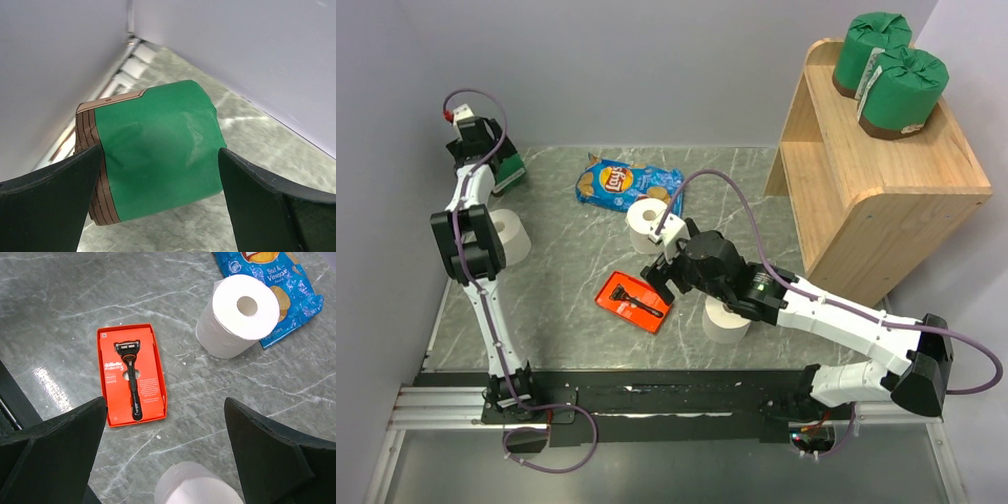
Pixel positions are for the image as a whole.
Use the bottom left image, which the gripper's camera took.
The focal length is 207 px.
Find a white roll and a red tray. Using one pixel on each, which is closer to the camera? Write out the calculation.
White roll: pixel (239, 315), depth ≈ 31.4 cm
Red tray: pixel (111, 393), depth ≈ 35.0 cm
Comparison: 31.4 < 35.0
Closer: white roll
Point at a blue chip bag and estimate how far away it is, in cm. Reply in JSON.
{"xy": [283, 283], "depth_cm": 42.9}
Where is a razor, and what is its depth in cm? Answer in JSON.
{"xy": [134, 383], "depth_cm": 35.3}
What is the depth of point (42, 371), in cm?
35.3
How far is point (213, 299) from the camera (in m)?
0.315
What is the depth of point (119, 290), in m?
0.404
